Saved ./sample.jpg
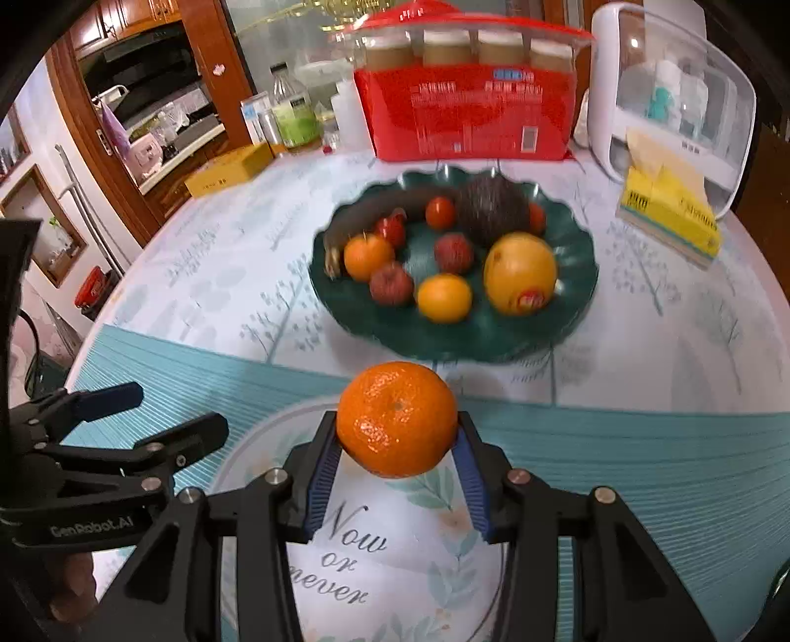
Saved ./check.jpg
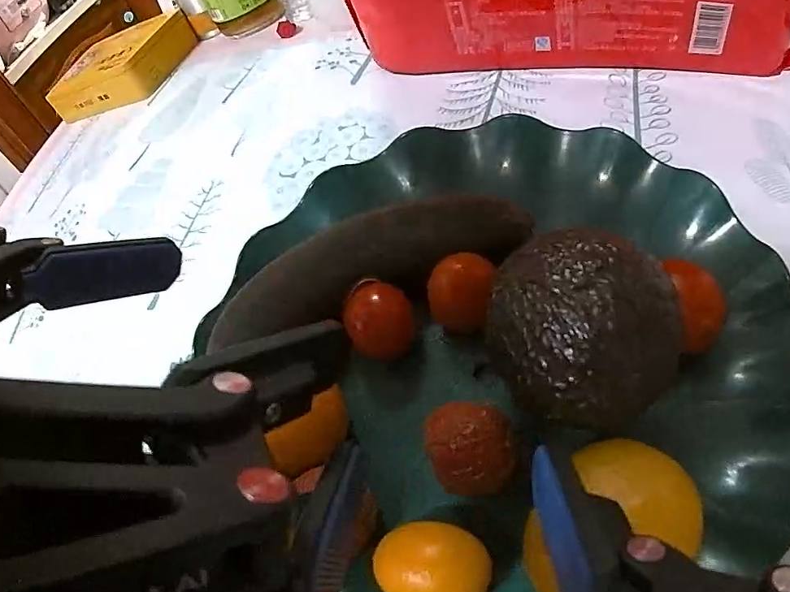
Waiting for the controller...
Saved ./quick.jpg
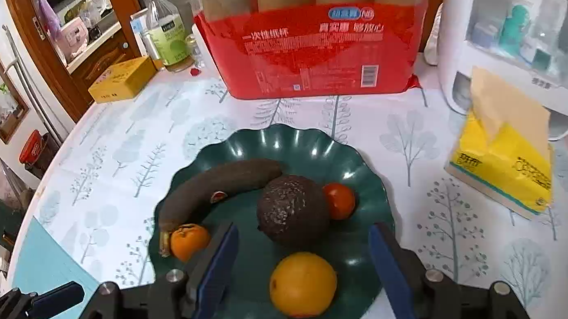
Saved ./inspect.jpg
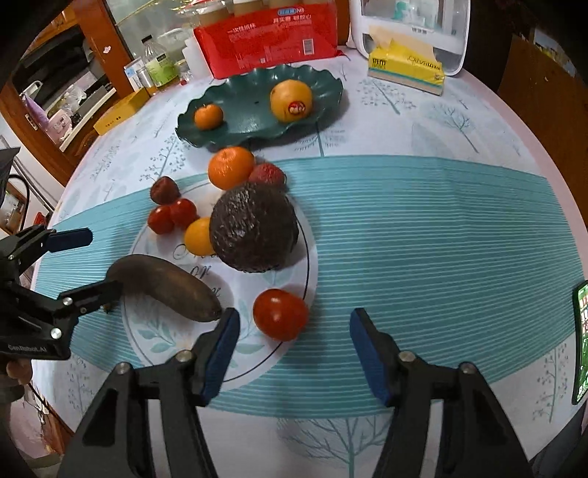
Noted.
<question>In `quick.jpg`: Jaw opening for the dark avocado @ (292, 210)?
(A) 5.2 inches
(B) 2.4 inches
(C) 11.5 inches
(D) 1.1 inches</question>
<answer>B</answer>
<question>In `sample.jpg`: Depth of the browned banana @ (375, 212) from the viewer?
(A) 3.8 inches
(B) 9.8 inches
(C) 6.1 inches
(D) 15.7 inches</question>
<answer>B</answer>
